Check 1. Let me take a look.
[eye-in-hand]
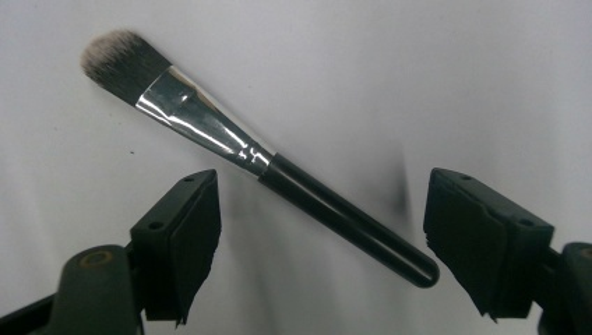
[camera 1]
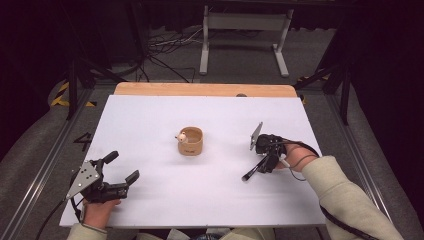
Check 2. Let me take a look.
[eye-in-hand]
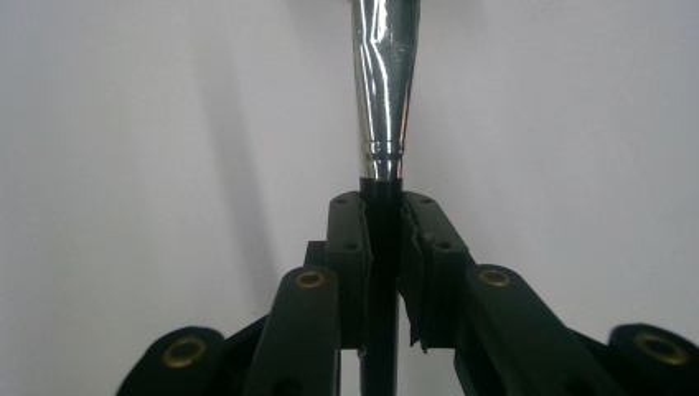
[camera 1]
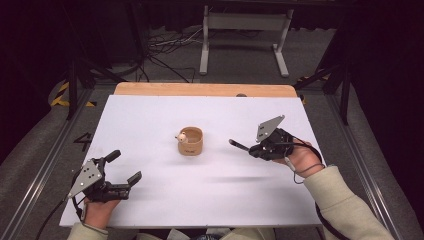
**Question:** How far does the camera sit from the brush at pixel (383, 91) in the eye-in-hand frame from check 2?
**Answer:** ~78 mm

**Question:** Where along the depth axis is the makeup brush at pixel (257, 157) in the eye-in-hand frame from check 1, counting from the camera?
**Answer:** ~100 mm

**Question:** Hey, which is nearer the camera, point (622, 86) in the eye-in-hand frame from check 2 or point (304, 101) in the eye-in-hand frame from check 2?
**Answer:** point (304, 101) in the eye-in-hand frame from check 2

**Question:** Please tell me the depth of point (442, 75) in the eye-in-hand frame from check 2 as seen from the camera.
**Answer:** ~228 mm

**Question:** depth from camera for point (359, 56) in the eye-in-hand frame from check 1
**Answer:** ~104 mm

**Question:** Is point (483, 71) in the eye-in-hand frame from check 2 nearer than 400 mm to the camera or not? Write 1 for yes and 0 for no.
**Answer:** 1

